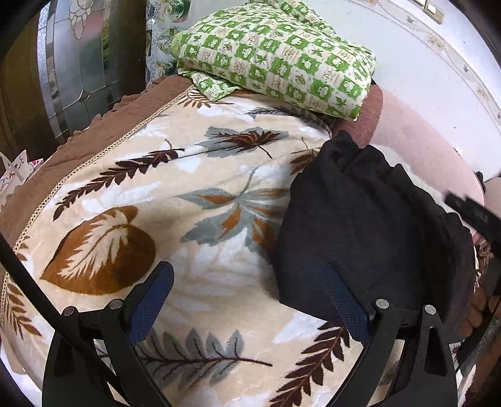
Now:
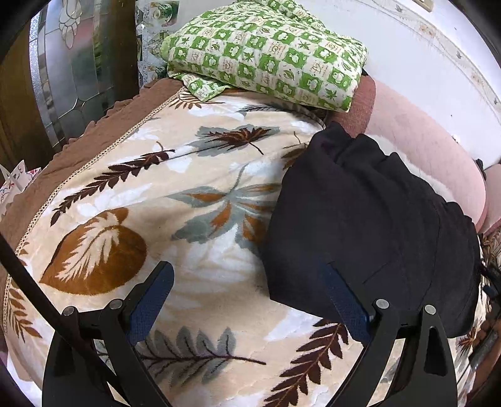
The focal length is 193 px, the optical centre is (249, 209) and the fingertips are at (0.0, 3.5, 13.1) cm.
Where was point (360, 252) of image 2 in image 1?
[367, 260]
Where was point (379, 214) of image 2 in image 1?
[385, 224]
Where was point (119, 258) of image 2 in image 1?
[128, 258]
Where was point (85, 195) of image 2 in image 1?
[90, 190]
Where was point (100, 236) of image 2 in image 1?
[108, 235]
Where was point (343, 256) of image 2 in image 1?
[349, 263]
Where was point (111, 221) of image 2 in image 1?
[119, 220]
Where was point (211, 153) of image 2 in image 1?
[221, 154]
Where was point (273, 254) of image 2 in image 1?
[282, 259]
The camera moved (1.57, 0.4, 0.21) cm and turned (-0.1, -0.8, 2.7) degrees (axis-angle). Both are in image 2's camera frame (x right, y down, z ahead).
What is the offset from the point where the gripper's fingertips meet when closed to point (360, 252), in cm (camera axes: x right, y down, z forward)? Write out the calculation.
Same point in image 1: (367, 260)
Lens distortion: too large to triangulate
Estimated depth ~ 13.5 cm
Right of the camera ~ 8.9 cm
Down from the camera ~ 3.5 cm
From the fingertips = (right, down, depth) - fingertips = (8.9, 3.5, 13.5) - (0.0, 3.5, 13.1) = (8.9, 0.0, 0.4) cm
If I closed now, would that point be between the fingertips? no
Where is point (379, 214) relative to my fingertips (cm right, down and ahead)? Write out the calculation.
Same point in image 1: (385, 224)
Lens distortion: too large to triangulate
Estimated depth ~ 14.7 cm
Right of the camera ~ 11.9 cm
Down from the camera ~ 0.5 cm
From the fingertips = (right, down, depth) - fingertips = (11.9, 0.5, 14.7) - (0.0, 3.5, 13.1) = (11.9, -3.0, 1.6) cm
If I closed now, would that point be between the fingertips? no
